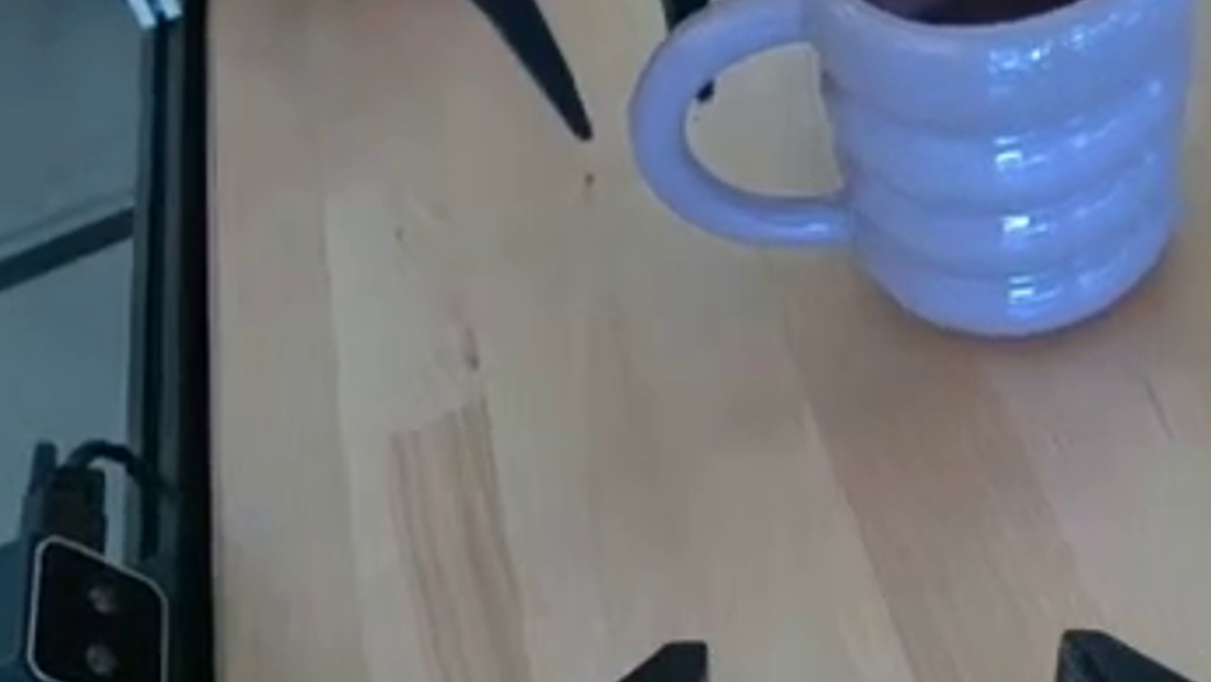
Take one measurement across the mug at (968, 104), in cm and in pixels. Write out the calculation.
Actual size ~ 12.3 cm
Opposite edges: (631, 104), (1184, 104)
Size in pixels = 1184 - 631 = 553 px
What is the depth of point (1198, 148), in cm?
33.1
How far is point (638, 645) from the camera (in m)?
0.299
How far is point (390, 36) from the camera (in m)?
0.454
